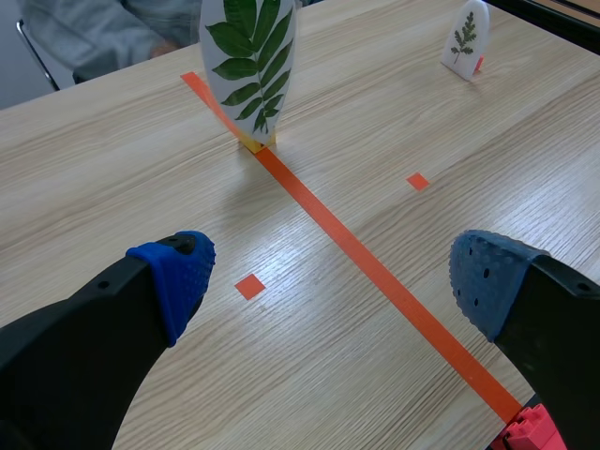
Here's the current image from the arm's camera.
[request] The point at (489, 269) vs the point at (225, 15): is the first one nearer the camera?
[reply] Yes.
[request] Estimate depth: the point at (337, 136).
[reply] 17.6 inches.
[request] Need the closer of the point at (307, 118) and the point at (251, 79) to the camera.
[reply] The point at (251, 79).
